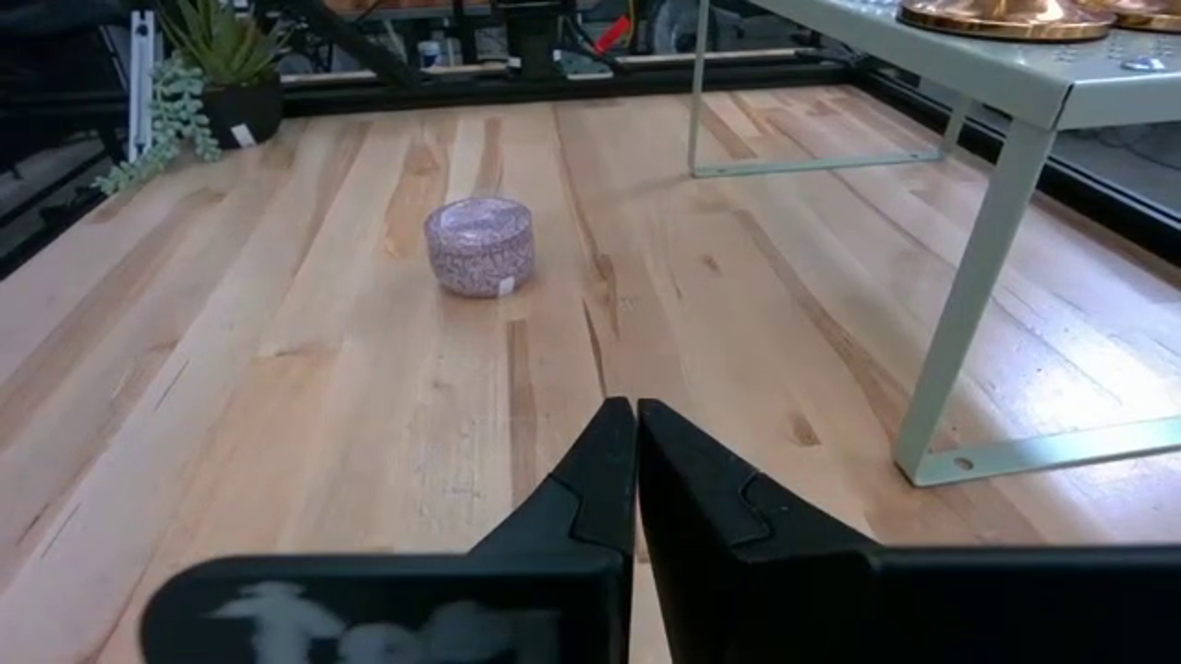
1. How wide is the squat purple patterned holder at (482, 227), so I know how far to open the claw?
Approximately 5.7 cm.
